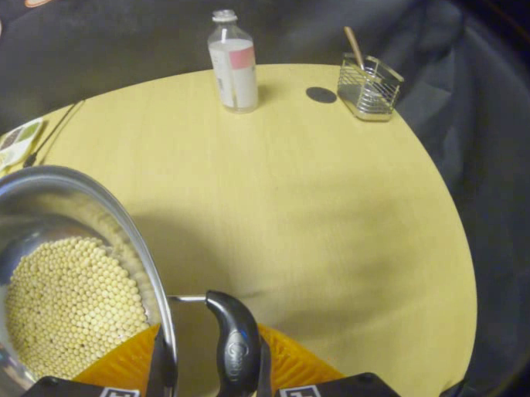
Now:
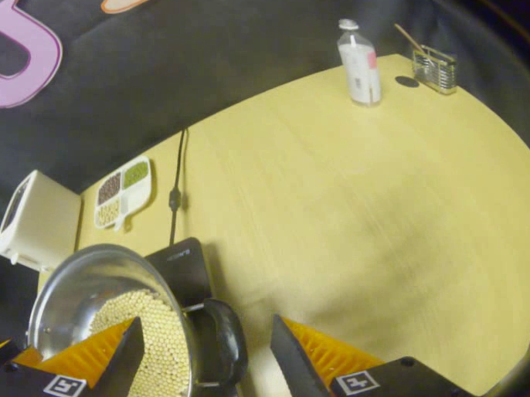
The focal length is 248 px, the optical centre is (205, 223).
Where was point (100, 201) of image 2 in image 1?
[1, 148]
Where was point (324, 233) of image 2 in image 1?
hidden
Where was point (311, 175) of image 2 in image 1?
[117, 168]
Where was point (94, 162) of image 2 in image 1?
[11, 116]
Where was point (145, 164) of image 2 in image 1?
[38, 125]
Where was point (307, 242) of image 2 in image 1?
hidden
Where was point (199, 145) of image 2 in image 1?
[77, 118]
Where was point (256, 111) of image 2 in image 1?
[139, 96]
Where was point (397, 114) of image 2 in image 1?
[258, 127]
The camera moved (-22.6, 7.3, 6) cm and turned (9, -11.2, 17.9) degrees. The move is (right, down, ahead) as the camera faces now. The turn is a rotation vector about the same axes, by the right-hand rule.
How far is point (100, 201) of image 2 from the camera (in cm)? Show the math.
Same point in image 1: (1, 148)
Lens distortion: too large to triangulate
Estimated depth ≈ 49.6 cm
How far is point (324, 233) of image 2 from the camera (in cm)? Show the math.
Same point in image 1: hidden, so can't triangulate
Estimated depth ≈ 27.4 cm
